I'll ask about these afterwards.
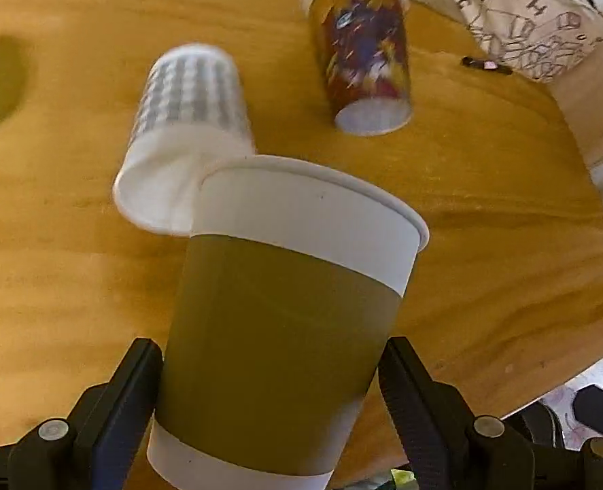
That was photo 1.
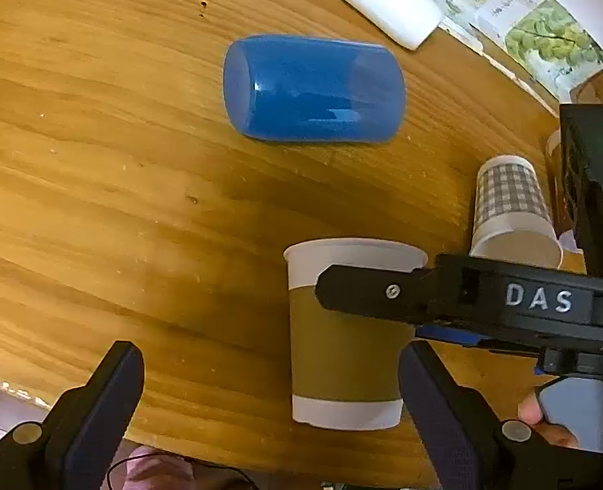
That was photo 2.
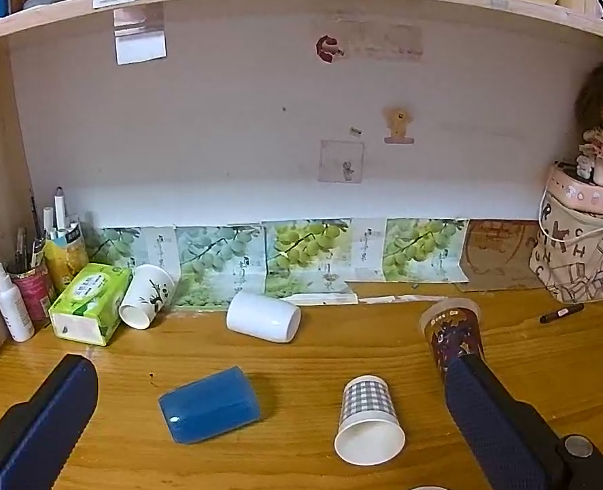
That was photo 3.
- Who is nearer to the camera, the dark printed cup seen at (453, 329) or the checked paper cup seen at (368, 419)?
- the checked paper cup
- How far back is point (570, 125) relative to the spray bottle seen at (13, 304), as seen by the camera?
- 11.2 cm
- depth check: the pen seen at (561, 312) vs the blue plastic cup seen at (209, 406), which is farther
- the pen
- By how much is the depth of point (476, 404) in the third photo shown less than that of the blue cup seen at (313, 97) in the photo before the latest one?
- 12.6 cm
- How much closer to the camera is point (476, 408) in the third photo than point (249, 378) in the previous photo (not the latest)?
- 11.0 cm
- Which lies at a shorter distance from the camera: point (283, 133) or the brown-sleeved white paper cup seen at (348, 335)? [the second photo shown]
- the brown-sleeved white paper cup seen at (348, 335)
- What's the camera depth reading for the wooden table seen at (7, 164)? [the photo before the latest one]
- 18.2 cm
